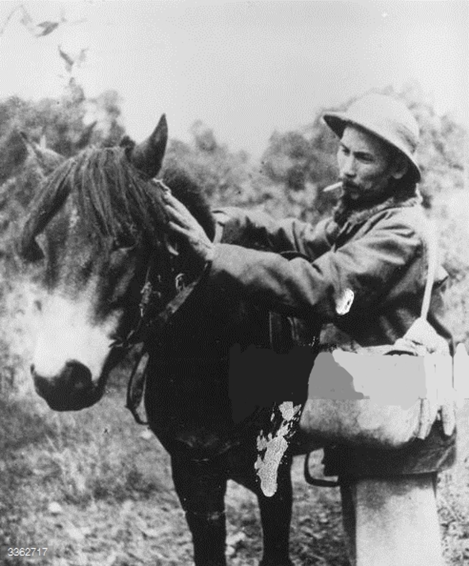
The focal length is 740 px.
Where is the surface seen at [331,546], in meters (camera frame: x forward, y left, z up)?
(2.40, -0.32, -0.85)

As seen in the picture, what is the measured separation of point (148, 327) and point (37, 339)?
36 cm

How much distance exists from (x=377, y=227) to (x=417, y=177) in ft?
0.79

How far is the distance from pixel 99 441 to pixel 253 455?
1.64 ft

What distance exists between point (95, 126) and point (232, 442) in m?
1.12

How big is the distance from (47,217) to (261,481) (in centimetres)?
106

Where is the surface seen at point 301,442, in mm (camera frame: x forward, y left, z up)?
(2348, -212, -507)

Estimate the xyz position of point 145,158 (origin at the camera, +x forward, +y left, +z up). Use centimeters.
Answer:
(220, 27, 37)

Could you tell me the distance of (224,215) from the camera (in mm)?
2365

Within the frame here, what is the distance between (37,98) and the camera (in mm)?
2482

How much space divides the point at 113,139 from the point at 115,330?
648mm

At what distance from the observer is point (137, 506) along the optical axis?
7.84 feet

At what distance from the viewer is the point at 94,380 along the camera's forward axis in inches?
87.1

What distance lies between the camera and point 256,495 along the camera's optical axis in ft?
7.80

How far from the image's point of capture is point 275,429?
234 cm

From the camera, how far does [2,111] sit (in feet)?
8.11

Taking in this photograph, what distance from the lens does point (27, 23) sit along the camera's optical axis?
2.52 metres

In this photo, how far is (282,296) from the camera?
2.24 m
